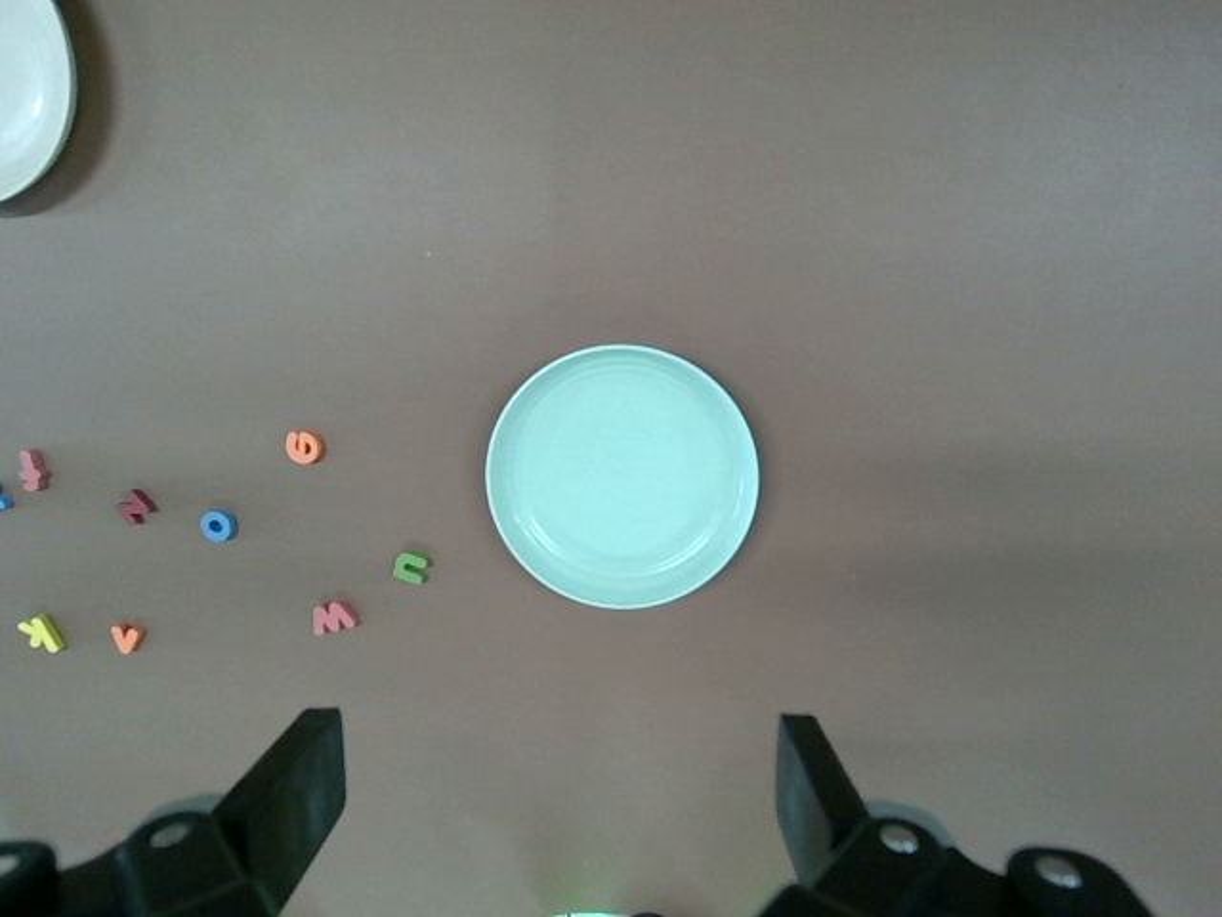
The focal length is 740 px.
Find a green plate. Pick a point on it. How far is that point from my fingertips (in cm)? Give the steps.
Where the fingertips would meet: pixel (567, 730), depth ≈ 16.4 cm
Green plate: pixel (625, 476), depth ≈ 55.8 cm
Forward = object depth − fingertip depth = 55.8 − 16.4 = 39.4 cm
Right of the fingertips ≈ 1.8 cm
Down from the fingertips ≈ -4.8 cm
Straight-line distance = √(forward² + right² + down²) = √(39.4² + 1.8² + (-4.8)²) = 39.7 cm
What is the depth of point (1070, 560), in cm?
55.3
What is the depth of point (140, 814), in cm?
67.1
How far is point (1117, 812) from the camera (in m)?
0.60
